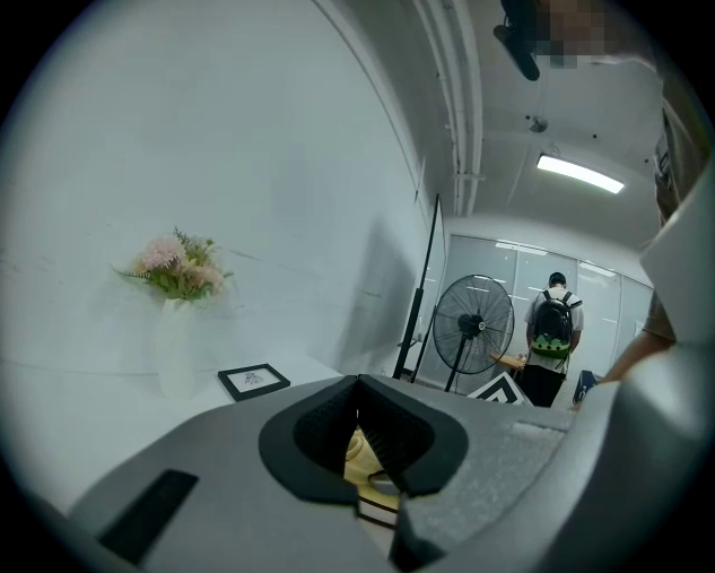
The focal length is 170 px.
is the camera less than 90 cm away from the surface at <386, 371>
no
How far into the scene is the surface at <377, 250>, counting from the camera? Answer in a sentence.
The estimated depth of the surface at <377, 250> from the camera is 102.1 cm.
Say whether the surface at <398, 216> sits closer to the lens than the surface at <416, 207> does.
yes
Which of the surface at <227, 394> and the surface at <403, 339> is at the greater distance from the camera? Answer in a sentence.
Checking the surface at <227, 394> against the surface at <403, 339>, the farther from the camera turns out to be the surface at <403, 339>.
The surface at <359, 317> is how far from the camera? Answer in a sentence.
The surface at <359, 317> sits 98.1 cm from the camera.
